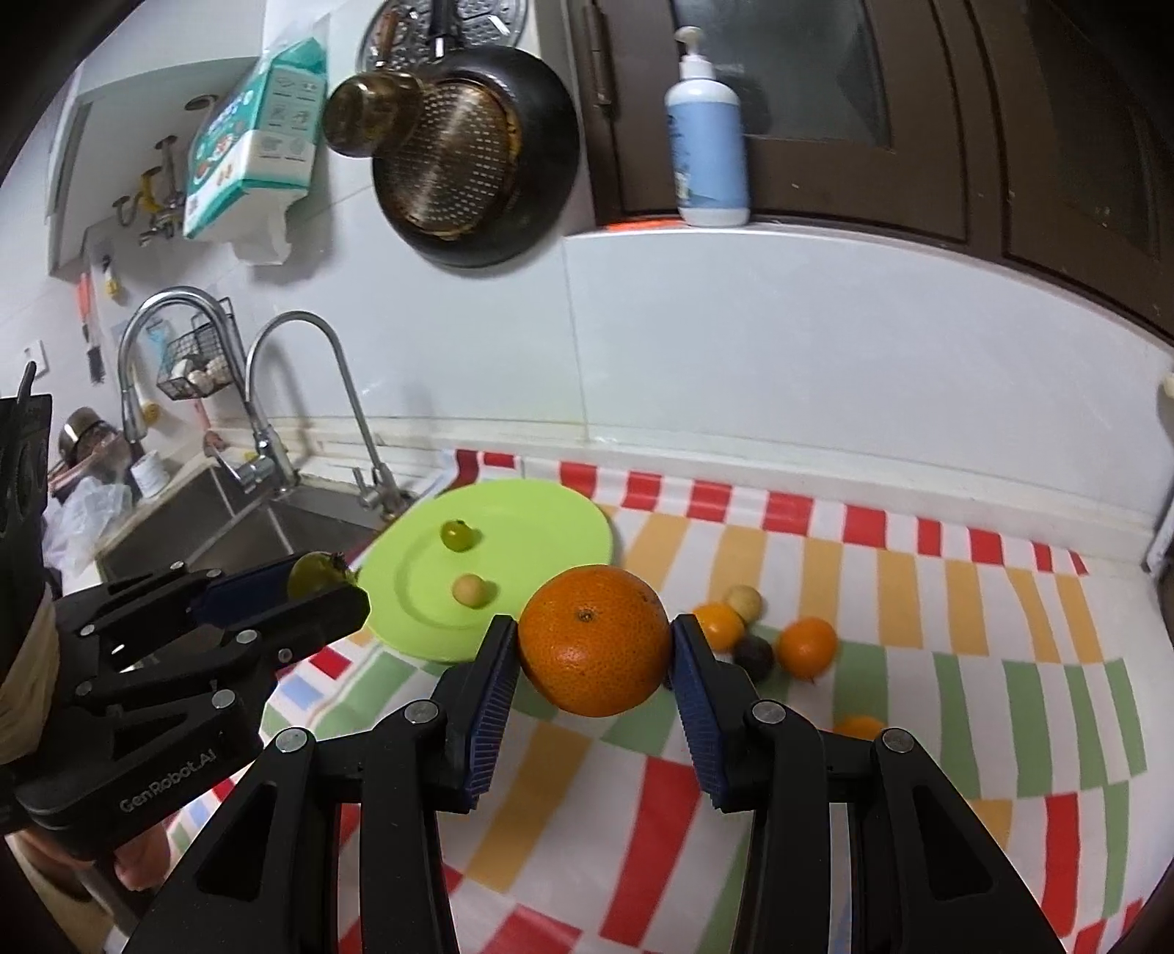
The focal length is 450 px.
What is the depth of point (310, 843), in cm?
4.4
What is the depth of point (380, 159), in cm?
29.5
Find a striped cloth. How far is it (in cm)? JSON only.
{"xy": [972, 641], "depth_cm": 23.8}
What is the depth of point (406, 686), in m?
0.28
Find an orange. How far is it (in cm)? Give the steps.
Location: (593, 630)
Edges: (520, 652), (668, 630)
Size in the image = sqrt((668 - 520)**2 + (652 - 630)**2) = 150 px
Physical size ~ 3.7 cm
Depth = focal length * physical size / size in the image = 450 * 3.7 / 150 = 11.1 cm
